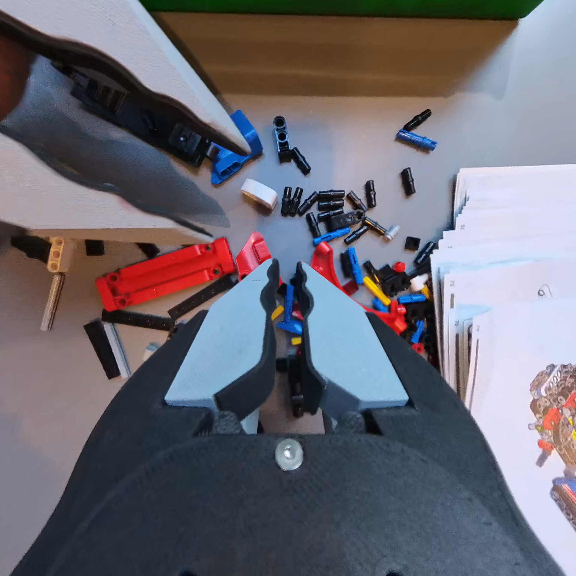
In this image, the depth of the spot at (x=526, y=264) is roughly 0.147 m.
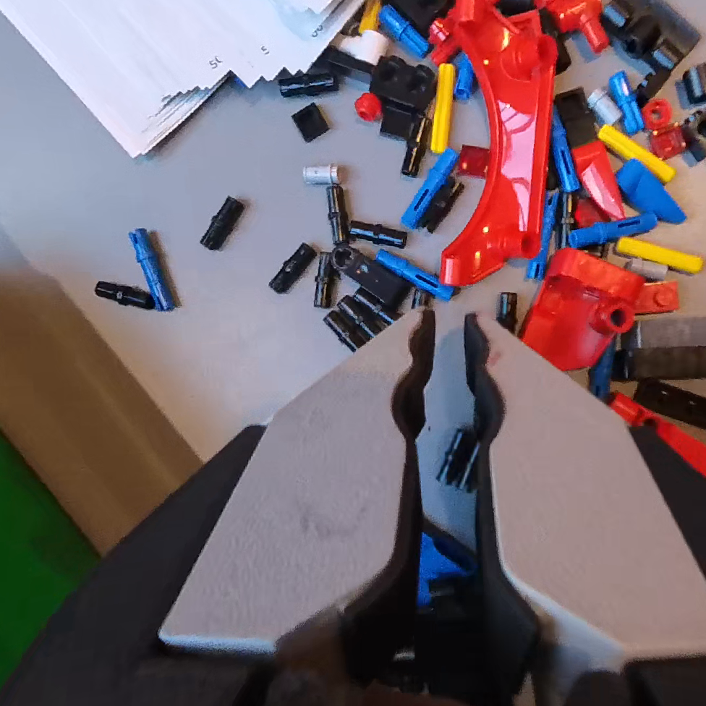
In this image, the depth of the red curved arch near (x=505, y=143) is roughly 0.156 m.
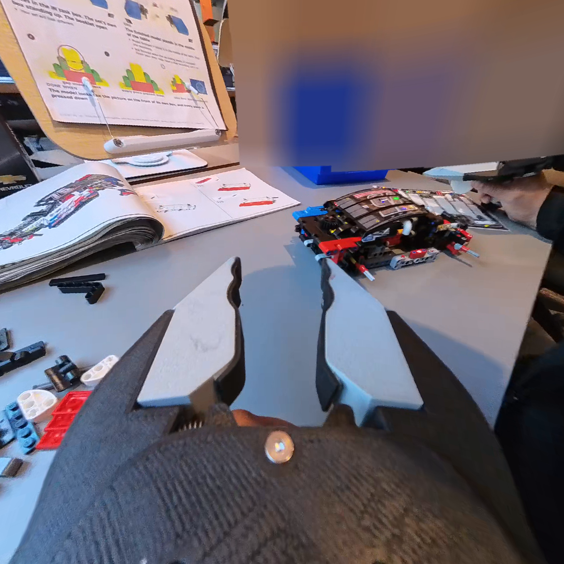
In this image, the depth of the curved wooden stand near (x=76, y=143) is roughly 0.351 m.
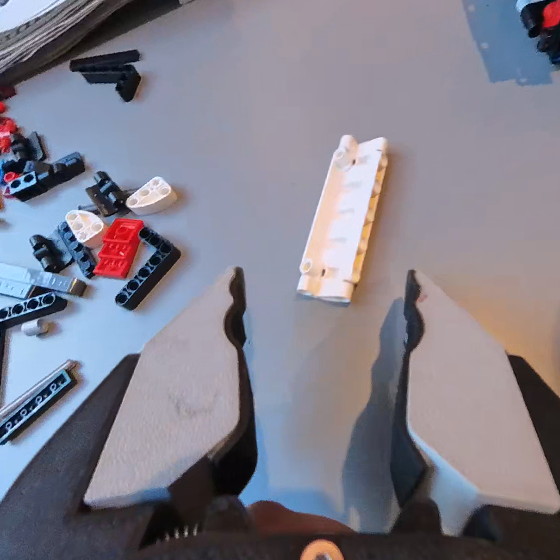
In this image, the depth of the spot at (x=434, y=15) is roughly 0.229 m.
